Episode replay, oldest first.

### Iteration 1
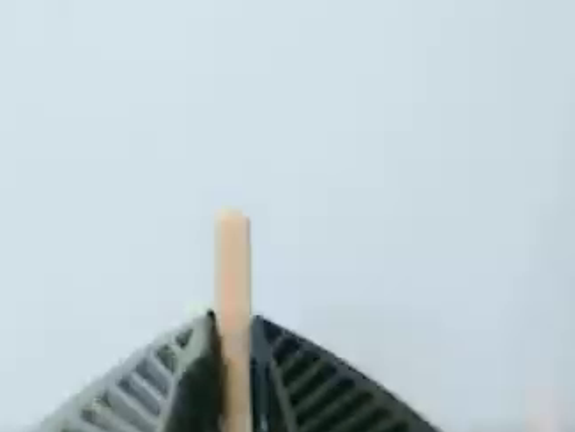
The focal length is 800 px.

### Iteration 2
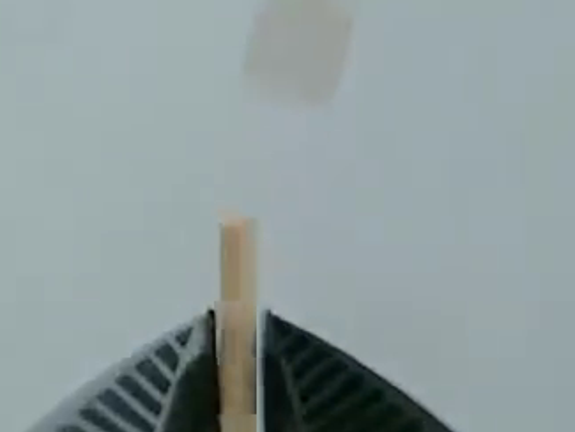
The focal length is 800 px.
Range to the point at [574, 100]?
0.453 m
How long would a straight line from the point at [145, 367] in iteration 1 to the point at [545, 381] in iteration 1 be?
0.489 m
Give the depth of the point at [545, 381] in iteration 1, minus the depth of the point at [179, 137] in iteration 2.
0.157 m
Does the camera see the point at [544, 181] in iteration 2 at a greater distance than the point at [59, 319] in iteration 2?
yes
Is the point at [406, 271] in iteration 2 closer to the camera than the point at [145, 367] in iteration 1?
no
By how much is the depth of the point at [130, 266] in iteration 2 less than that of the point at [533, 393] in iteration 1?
0.154 m
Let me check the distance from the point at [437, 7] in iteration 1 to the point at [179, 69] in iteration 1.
0.144 m
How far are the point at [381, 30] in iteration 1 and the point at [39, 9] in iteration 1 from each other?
0.180 m
